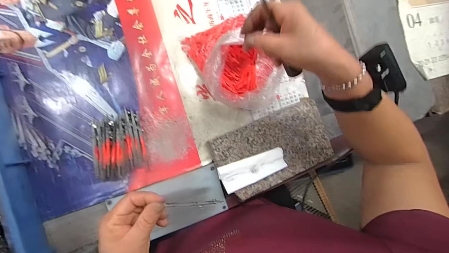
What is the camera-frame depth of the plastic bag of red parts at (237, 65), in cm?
37.4
